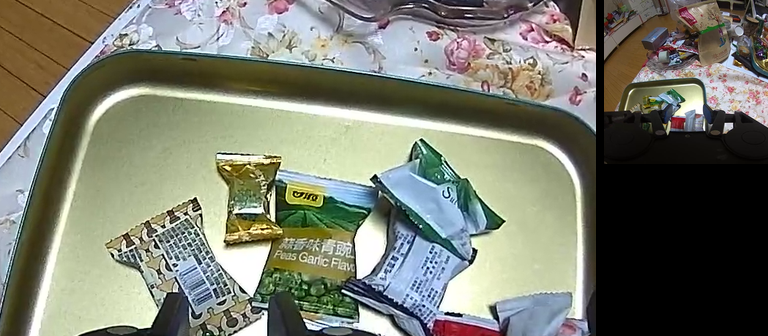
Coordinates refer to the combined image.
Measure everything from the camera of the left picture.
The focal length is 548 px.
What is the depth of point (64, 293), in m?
0.263
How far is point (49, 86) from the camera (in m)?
0.671
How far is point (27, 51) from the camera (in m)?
0.693
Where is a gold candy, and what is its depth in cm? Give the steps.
Pixel: (249, 196)
Edges: (247, 244), (248, 155)
Apparent span = sqrt((248 - 247)^2 + (244 - 155)^2) = 89 px
True span: about 4.6 cm
Distance from the camera = focal length * true span / apparent span = 548 * 4.6 / 89 = 28.3 cm
